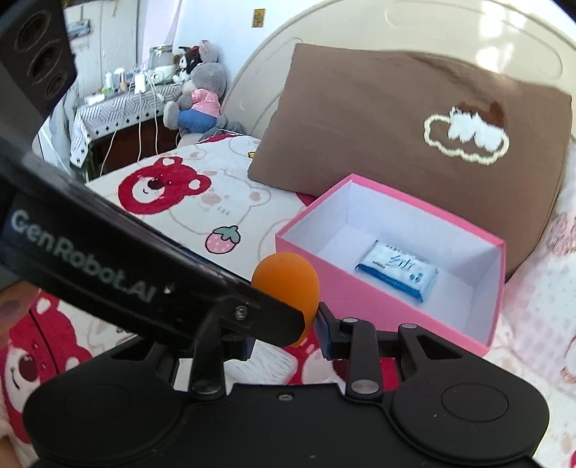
<question>is there a cluttered side table here</question>
<answer>Yes</answer>
<question>I want to know how far the surface at column 505, row 235 is from the camera.</question>
<answer>326 millimeters</answer>
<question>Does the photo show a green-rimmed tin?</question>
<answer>No</answer>
